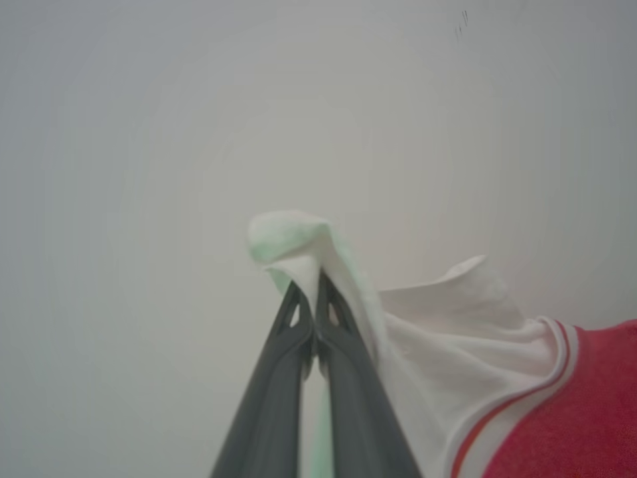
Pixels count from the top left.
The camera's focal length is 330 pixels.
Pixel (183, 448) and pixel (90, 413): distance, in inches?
The distance is about 2.6 in.
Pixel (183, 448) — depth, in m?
About 0.211 m.
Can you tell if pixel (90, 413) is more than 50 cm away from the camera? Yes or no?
no
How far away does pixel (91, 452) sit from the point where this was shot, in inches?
I'd estimate 8.1 in.
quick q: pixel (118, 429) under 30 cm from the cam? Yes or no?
yes
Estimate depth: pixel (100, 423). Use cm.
It's about 21.0 cm away.
